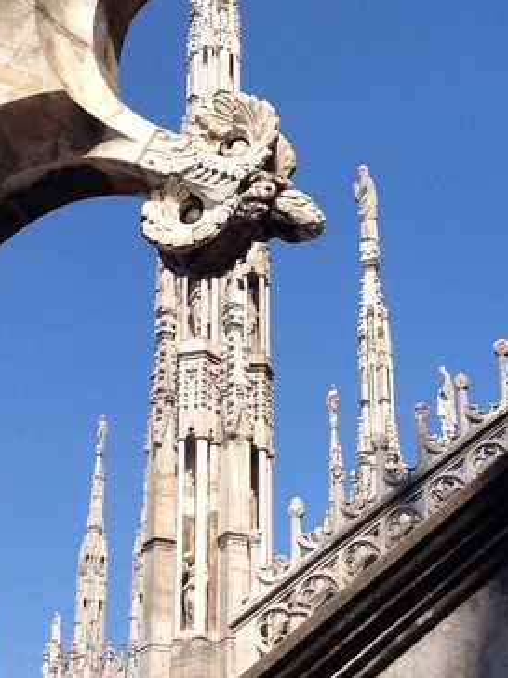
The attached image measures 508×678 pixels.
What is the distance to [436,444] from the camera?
567 inches

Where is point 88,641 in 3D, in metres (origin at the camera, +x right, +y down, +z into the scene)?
(-3.63, 6.62, 31.59)

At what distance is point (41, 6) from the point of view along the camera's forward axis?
4940 mm

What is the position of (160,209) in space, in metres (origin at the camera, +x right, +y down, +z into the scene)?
(-0.29, -0.40, 4.44)

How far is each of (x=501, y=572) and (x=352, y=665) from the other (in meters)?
0.32

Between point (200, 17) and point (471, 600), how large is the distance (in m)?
24.1

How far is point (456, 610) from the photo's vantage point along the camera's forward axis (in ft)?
8.72

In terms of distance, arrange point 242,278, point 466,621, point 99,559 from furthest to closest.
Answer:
point 99,559 > point 242,278 > point 466,621

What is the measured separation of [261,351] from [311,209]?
50.8 ft

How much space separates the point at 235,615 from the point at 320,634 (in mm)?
12739

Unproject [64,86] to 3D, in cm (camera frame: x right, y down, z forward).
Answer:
(-62, -83, 472)

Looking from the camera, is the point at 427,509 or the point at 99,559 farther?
the point at 99,559

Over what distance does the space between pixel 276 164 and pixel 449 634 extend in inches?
83.4

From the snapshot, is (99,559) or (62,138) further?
(99,559)

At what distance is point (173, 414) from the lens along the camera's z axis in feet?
60.8

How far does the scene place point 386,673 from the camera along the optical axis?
2650 mm

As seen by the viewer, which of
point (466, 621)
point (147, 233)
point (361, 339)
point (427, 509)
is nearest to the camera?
point (466, 621)

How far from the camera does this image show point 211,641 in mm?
15919

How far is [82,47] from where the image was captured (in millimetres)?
4983

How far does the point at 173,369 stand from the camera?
19.4 m

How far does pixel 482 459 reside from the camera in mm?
13796

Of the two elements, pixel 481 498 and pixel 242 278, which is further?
pixel 242 278

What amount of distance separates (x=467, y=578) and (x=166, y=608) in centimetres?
1417
